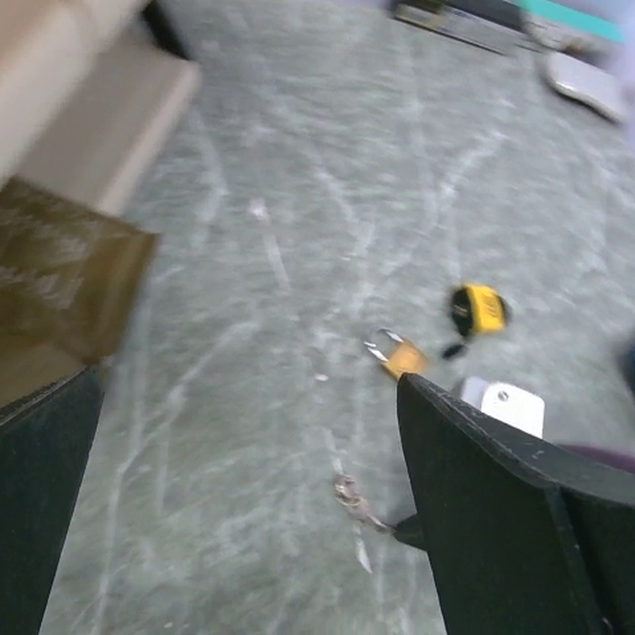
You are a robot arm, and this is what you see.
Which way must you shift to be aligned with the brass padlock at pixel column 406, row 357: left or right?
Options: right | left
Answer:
right
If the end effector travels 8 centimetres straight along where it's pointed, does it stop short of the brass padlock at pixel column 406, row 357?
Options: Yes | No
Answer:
Yes
